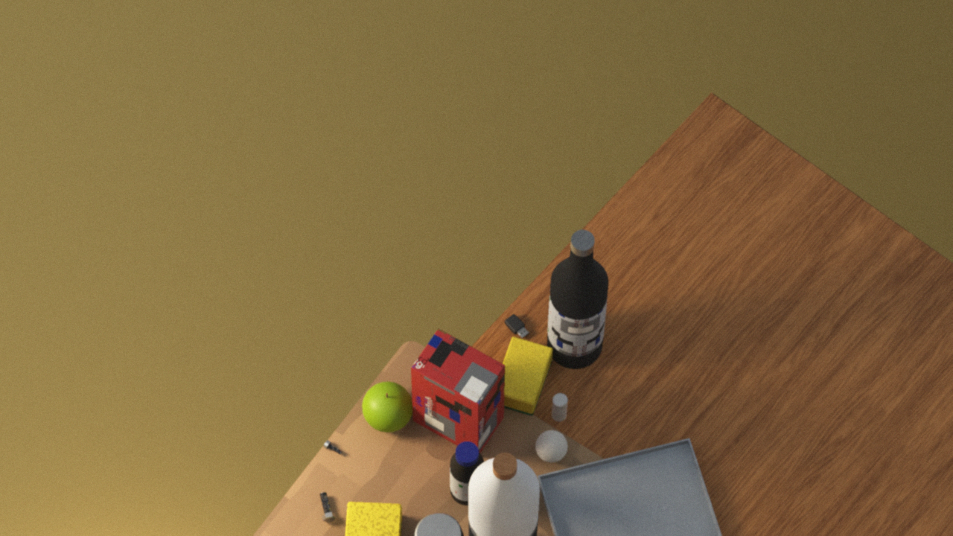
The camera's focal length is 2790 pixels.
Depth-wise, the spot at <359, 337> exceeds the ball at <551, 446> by eighty-one centimetres.
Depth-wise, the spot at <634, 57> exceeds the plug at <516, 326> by ninety-five centimetres.
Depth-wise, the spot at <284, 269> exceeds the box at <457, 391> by ninety-seven centimetres.
